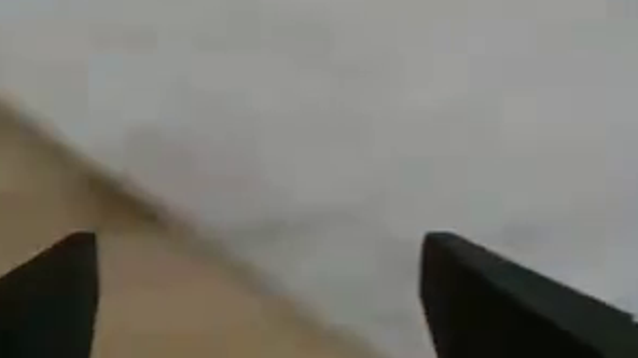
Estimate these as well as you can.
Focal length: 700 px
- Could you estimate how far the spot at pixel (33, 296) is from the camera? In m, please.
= 0.077
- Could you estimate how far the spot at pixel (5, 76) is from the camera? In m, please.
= 0.181
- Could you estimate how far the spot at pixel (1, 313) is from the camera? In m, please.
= 0.072
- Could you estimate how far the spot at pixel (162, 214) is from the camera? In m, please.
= 0.201
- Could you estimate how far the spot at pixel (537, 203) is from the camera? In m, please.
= 0.243
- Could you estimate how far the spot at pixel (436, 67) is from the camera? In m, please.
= 0.225
